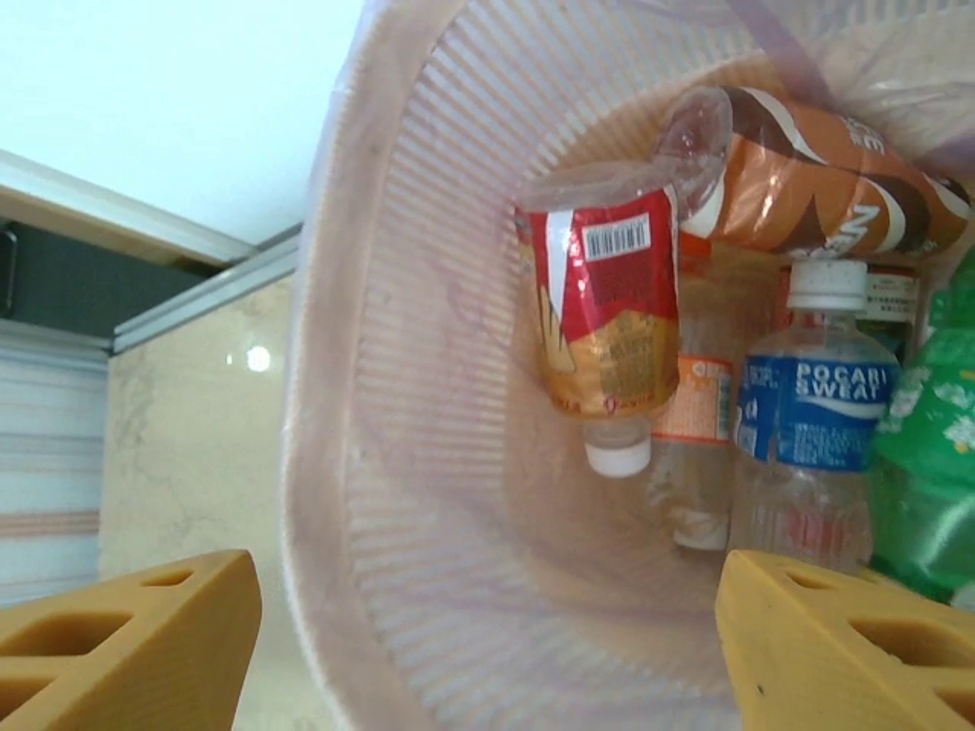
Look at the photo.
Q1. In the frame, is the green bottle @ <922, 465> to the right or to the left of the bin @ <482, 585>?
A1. Right

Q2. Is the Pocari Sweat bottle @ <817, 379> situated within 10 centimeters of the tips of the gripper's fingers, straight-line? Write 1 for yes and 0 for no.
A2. 0

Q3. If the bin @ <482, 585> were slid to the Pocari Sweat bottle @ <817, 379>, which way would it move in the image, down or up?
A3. Up

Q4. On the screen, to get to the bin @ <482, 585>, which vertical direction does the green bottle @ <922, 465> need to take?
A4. Down

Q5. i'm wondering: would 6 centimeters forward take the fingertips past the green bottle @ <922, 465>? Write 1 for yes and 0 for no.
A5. 0

